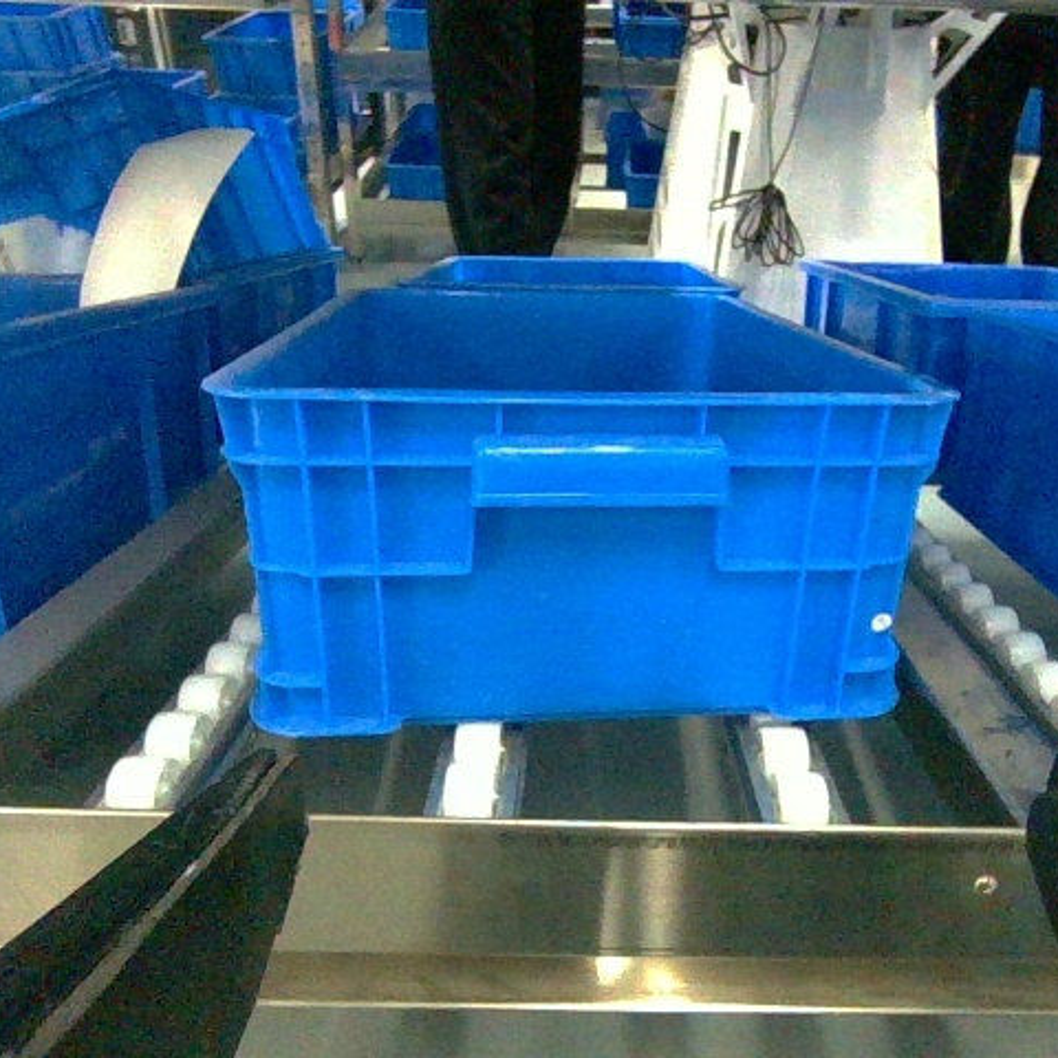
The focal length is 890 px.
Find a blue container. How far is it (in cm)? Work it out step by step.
Pixel: (644, 516)
Edges: (247, 516), (917, 493)
Apparent size = sqrt((917 - 247)^2 + (516 - 493)^2) = 670 px
Actual size ≈ 29.3 cm
Depth = focal length * actual size / apparent size = 890 * 29.3 / 670 = 38.9 cm
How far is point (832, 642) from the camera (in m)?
0.424
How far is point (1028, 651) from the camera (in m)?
0.541
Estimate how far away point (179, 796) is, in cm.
40.2
